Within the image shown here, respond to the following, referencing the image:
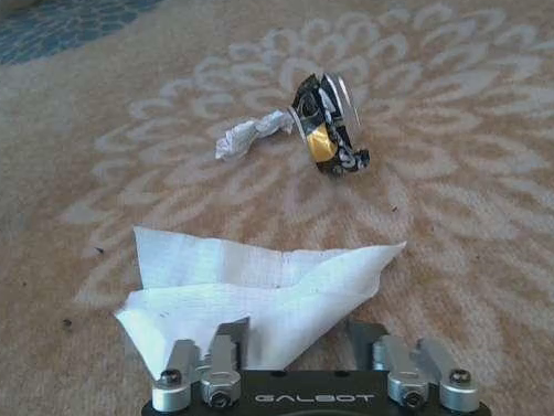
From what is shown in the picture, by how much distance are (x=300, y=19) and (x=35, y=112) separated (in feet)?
1.089

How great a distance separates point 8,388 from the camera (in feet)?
0.802

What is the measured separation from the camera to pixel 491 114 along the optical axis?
1.067 feet

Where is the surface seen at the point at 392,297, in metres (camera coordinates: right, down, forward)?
(0.063, 0.049, 0.233)

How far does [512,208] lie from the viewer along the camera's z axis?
259 mm

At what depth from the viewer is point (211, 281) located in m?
0.259

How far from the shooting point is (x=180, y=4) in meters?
0.666

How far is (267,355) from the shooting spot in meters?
0.201

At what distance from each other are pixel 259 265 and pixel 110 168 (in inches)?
7.87

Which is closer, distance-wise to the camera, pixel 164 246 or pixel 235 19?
pixel 164 246

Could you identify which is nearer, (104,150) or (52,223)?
(52,223)

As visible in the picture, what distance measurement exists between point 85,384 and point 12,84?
510 mm

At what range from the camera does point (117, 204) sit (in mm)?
349

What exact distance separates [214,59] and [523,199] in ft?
1.199

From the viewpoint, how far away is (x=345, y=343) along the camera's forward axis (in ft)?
0.719

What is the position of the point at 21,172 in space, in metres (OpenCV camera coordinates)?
(-0.247, -0.034, 0.419)

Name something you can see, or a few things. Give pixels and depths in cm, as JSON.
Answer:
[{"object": "small white scrap", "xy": [252, 134], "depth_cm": 35.5}, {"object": "crushed wrapper", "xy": [328, 126], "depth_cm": 28.2}, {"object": "white crumpled paper", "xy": [252, 280], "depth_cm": 25.8}]

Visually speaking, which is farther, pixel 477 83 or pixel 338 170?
pixel 477 83
